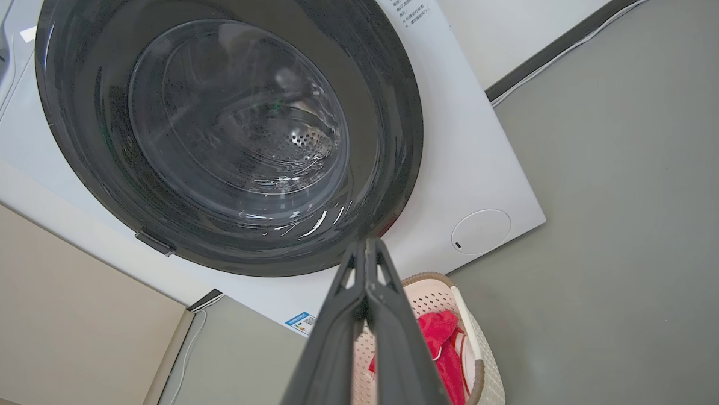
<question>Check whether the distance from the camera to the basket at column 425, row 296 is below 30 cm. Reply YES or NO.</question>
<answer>NO.</answer>
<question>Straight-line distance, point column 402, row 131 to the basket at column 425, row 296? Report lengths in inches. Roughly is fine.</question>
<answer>12 in.</answer>
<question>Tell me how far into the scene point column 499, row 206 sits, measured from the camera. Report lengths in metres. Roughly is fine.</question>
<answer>0.55 m.</answer>
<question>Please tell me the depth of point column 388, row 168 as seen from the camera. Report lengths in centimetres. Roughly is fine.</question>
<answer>44 cm.</answer>
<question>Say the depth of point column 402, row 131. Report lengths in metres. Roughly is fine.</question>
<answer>0.41 m.</answer>
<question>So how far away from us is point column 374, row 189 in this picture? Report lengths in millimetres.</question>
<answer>459 mm.</answer>
